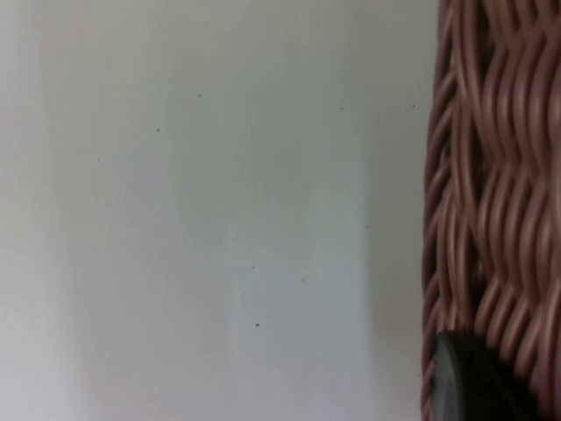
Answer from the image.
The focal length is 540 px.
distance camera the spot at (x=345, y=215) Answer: Around 10 inches.
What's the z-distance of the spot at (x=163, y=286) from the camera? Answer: Maybe 8 inches.
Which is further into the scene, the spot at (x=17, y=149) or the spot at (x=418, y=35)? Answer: The spot at (x=418, y=35), I'd say.
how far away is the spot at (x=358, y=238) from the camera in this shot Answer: Estimated at 10 inches.
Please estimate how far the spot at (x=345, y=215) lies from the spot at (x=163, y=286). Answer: Somewhere around 3 inches.
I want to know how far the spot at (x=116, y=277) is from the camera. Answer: About 8 inches.
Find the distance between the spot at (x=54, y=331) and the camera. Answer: The camera is 8 inches from the spot at (x=54, y=331).
